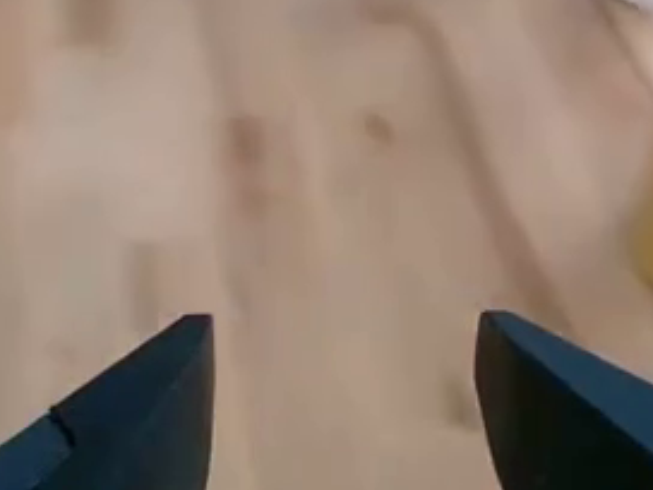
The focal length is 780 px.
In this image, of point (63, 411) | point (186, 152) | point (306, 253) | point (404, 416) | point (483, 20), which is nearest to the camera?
point (63, 411)

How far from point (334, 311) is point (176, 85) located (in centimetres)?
15.2

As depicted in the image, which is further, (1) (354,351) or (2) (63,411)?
(1) (354,351)

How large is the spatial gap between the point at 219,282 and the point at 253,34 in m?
0.151

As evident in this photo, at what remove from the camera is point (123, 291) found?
0.341m

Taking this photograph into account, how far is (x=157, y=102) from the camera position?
0.395m

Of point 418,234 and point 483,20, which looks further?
point 483,20

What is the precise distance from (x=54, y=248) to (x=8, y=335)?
45 millimetres

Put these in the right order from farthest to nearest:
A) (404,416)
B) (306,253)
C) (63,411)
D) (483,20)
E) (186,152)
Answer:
(483,20) > (186,152) > (306,253) > (404,416) > (63,411)

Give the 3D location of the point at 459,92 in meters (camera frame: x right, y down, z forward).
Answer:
(0.067, -0.078, 0.401)

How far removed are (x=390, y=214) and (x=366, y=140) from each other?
4.4 cm

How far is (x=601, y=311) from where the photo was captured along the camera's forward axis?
13.37 inches

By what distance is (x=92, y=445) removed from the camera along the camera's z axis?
6.8 cm

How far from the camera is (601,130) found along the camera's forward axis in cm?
38.9

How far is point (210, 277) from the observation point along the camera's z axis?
1.132ft

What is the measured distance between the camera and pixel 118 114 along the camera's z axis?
39.2 cm

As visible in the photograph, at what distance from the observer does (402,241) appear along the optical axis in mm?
356

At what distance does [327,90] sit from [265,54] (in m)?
0.042

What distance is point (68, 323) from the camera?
0.333 m

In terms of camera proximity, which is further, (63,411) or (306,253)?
(306,253)

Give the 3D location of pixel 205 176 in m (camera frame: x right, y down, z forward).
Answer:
(-0.058, -0.033, 0.372)

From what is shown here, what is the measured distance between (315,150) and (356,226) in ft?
0.157

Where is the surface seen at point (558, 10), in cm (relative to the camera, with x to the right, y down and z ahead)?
(12.6, -12.8, 43.1)
